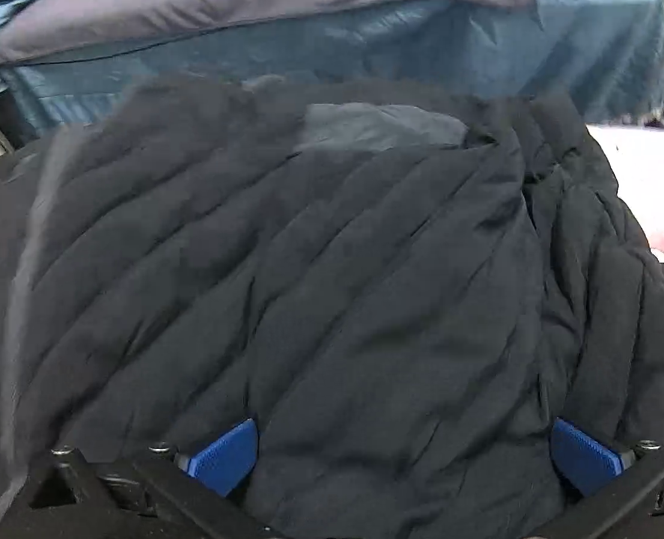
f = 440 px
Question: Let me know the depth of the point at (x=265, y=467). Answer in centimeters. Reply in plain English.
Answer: Along the camera's viewing axis, the point at (x=265, y=467) is 11.8 centimeters out.

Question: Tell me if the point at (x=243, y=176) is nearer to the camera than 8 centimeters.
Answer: no

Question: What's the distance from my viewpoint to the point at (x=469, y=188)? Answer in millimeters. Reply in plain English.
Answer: In camera coordinates, the point at (x=469, y=188) has a depth of 154 millimeters.

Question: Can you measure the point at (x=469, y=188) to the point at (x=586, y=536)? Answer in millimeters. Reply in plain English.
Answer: The actual distance between the point at (x=469, y=188) and the point at (x=586, y=536) is close to 124 millimeters.

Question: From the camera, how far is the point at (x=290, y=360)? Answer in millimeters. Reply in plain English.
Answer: In camera coordinates, the point at (x=290, y=360) has a depth of 138 millimeters.

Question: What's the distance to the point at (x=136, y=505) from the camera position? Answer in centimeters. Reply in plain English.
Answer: Looking through the camera, the point at (x=136, y=505) is about 7.5 centimeters away.

